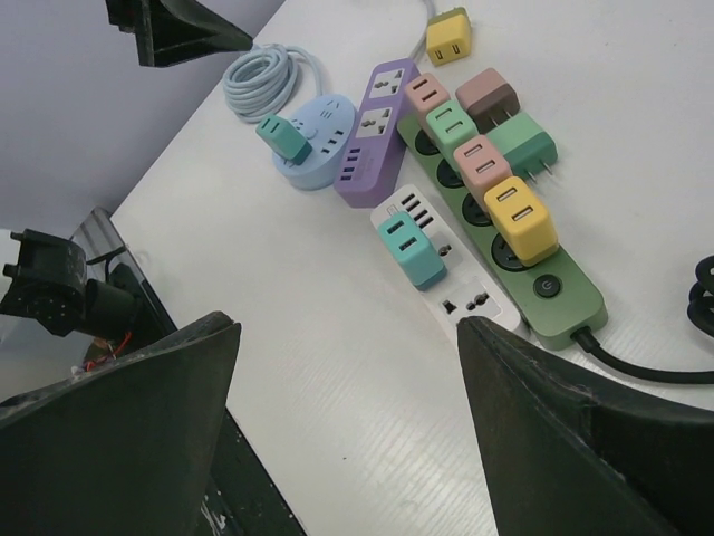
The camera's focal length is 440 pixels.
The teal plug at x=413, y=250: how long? 2 inches
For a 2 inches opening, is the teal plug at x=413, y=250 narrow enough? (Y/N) Y
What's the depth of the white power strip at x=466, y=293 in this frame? 12 inches
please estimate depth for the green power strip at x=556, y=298 11 inches
